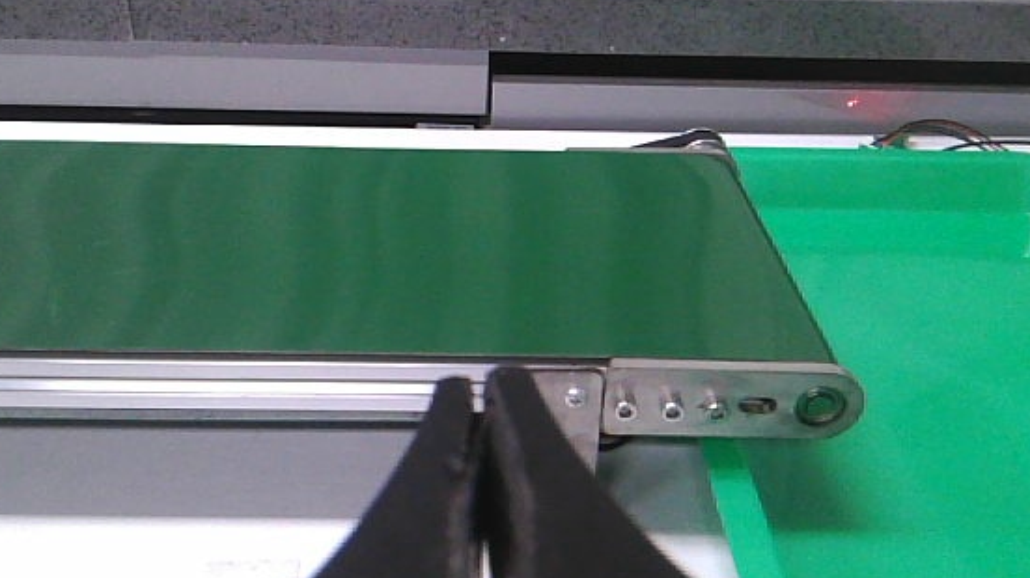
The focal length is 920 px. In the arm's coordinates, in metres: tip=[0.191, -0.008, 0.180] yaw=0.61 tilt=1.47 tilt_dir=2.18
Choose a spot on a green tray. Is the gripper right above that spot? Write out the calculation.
Green tray: at (913, 536)
Going straight down, the gripper lands: below the picture
Error right in the picture ≈ 0.153 m
Error up in the picture ≈ 0.142 m
Picture right, in the arm's axes = (cos(yaw), sin(yaw)) = (cos(0.61), sin(0.61)) = (0.820, 0.573)
Picture up, in the arm's axes = (-sin(yaw), cos(yaw)) = (-0.573, 0.820)
Move = error right × picture right + error up × picture up = 0.153 × (0.820, 0.573) + 0.142 × (-0.573, 0.820) = (0.044, 0.204) m
Target = tip + move = (0.191, -0.008) + (0.044, 0.204) = (0.235, 0.196) m
Length of the move = √(0.044² + 0.204²) = 0.209 m
Lined up (within 0.02 m)? 0.209 ≥ 0.02, so no
